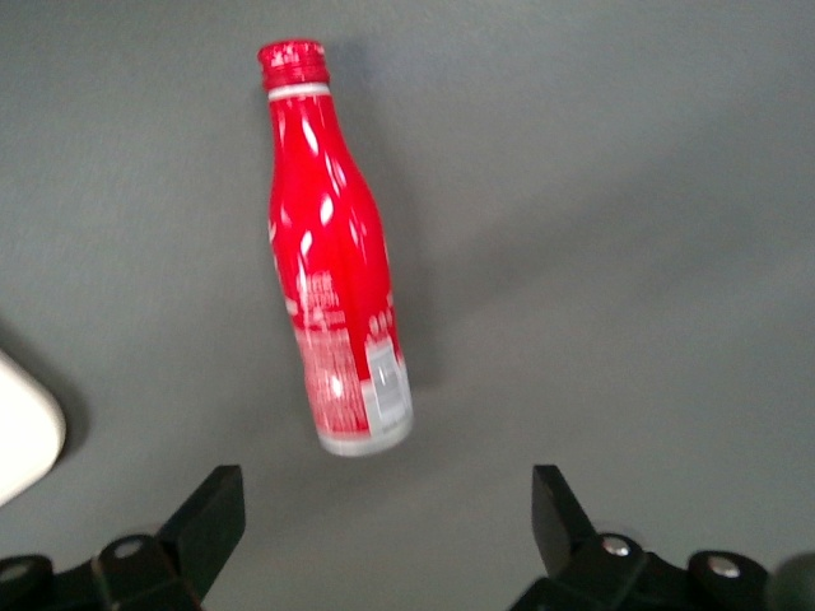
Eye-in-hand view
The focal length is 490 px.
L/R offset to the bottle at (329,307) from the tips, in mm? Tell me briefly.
Looks like 26 millimeters left.
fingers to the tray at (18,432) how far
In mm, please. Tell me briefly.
213 millimeters in a straight line.
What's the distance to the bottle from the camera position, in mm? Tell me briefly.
209 millimeters.
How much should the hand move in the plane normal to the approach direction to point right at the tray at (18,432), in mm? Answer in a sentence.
Move 192 millimeters left and 23 millimeters down.
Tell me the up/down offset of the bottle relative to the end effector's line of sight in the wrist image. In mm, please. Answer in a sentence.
I'd say 45 millimeters up.
